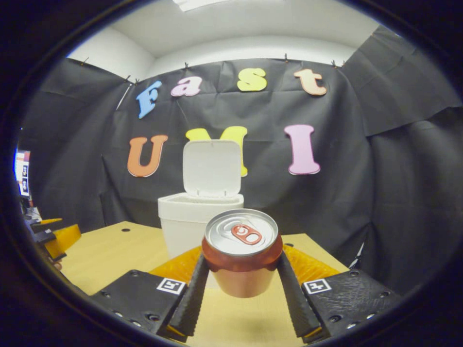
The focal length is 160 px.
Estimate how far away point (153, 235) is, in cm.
65.9
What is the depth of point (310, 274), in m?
0.075
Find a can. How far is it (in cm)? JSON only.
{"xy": [241, 243], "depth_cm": 9.8}
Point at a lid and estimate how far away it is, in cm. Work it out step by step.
Position in the image: (211, 163)
Opposite edges: (182, 168), (240, 168)
Span in the image = 240 - 182 = 58 px
Physical span: about 19.0 cm
Distance = focal length * physical span / span in the image = 160 * 19.0 / 58 = 52.4 cm
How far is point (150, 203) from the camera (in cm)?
78.9
